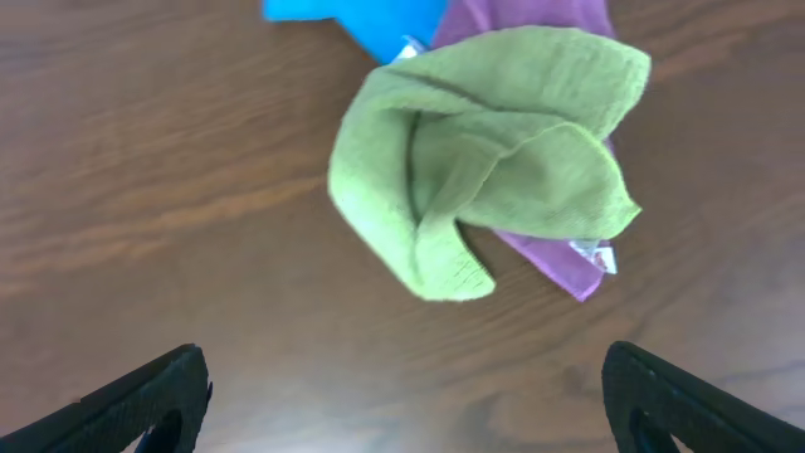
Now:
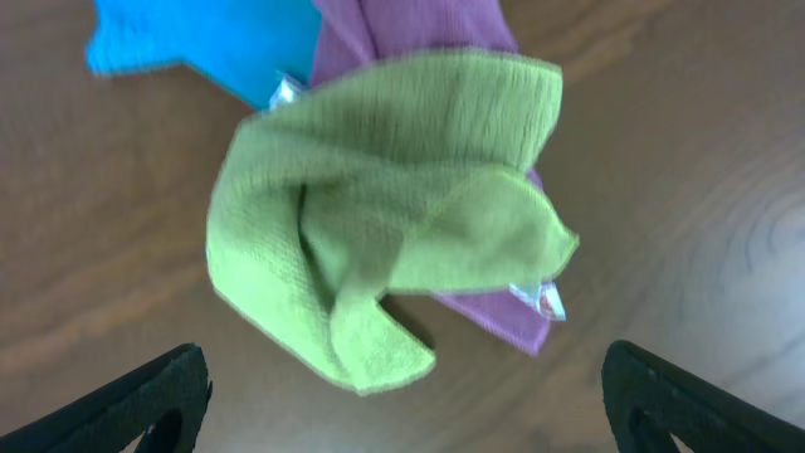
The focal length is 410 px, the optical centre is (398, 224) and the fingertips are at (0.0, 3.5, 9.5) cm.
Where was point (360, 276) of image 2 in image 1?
[446, 196]
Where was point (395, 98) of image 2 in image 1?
[502, 59]
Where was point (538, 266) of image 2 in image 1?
[599, 224]
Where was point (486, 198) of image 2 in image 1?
[565, 149]
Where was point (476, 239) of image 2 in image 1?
[548, 186]
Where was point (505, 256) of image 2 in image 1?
[570, 207]
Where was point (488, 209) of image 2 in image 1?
[565, 160]
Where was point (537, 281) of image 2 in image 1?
[595, 240]
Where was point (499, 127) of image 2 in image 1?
[587, 96]
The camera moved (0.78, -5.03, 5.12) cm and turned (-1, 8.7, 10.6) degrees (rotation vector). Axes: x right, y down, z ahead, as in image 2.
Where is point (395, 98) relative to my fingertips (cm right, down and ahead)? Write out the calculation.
In image 1: (502, 59)
Lens distortion: small
Corrected for the turn = (502, 59) rotated by (1, -8.7, -10.6) degrees = (407, 44)
Shift in y = 44 − 98 = -54 px
Pixels from centre = 44 − 224 = -180 px
Depth = (focal length × move down − pixels from centre × move ahead) ÷ shift = (410 × (-5.03) − (-180) × 5.12) ÷ (-54) = (-2062.3 − (-921.6)) ÷ (-54) = -1140.7 ÷ (-54) = 21.1 cm
Right of the camera = (x − centre x) × depth ÷ focal length = (395 − 398) × 21.1 ÷ 410 = -0.2 cm
Down from the camera = (y − centre y) × depth ÷ focal length = (98 − 224) × 21.1 ÷ 410 = -6.5 cm
From the fingertips = (right, down, depth) − fingertips = (-0.2, -6.5, 21.1) − (0.0, 3.5, 9.5) = (-0.2, -10.0, 11.6) cm
Between the fingers? no
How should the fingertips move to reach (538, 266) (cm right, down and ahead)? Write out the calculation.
In image 1: (599, 224)
Lens distortion: small
Corrected for the turn = (599, 224) rotated by (1, -8.7, -10.6) degrees = (523, 188)
Shift in y = 188 − 266 = -78 px
Pixels from centre = 188 − 224 = -36 px
Depth = (focal length × move down − pixels from centre × move ahead) ÷ shift = (410 × (-5.03) − (-36) × 5.12) ÷ (-78) = (-2062.3 − (-184.32)) ÷ (-78) = -1877.98 ÷ (-78) = 24.1 cm
Right of the camera = (x − centre x) × depth ÷ focal length = (538 − 398) × 24.1 ÷ 410 = 8.2 cm
Down from the camera = (y − centre y) × depth ÷ focal length = (266 − 224) × 24.1 ÷ 410 = 2.5 cm
From the fingertips = (right, down, depth) − fingertips = (8.2, 2.5, 24.1) − (0.0, 3.5, 9.5) = (8.2, -1.0, 14.6) cm
Between the fingers? no
